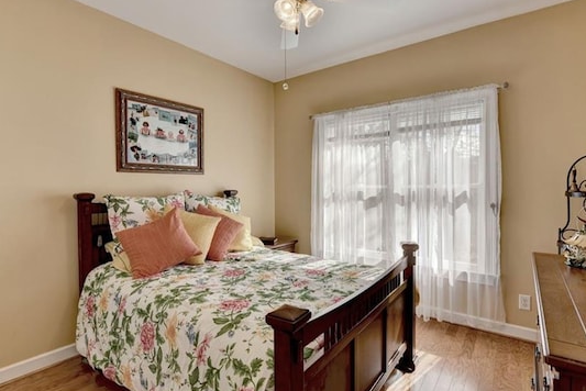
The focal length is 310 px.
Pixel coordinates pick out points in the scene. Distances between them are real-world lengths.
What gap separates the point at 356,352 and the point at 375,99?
259 cm

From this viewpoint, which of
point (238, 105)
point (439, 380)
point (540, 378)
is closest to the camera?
point (540, 378)

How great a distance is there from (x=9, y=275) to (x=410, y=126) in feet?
11.1

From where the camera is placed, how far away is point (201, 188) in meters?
3.34

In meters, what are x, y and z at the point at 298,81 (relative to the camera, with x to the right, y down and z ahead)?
(0.07, -1.44, 3.92)

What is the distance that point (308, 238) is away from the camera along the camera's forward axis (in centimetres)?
385

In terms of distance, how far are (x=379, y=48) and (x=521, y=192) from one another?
6.24 ft

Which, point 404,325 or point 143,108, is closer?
point 404,325

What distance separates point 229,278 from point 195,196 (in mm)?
1262

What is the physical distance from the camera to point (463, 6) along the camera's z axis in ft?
8.05

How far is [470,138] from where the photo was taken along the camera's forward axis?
2.66 metres

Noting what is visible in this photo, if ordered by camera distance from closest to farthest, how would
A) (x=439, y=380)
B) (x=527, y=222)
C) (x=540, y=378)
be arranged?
(x=540, y=378) → (x=439, y=380) → (x=527, y=222)

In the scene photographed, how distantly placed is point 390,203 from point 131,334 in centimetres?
242

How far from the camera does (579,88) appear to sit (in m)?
2.26

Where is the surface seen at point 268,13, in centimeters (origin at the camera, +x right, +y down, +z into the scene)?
(-20, -150, 257)

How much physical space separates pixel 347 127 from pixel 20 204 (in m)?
2.88

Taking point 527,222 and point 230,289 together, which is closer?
point 230,289

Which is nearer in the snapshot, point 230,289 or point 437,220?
point 230,289

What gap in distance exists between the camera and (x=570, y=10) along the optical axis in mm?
2299

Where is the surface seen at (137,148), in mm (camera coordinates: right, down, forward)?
(-1379, -416, 2789)

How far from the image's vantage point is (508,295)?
2574 millimetres

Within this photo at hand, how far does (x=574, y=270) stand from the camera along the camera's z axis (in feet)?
4.53

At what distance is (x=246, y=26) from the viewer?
2771mm
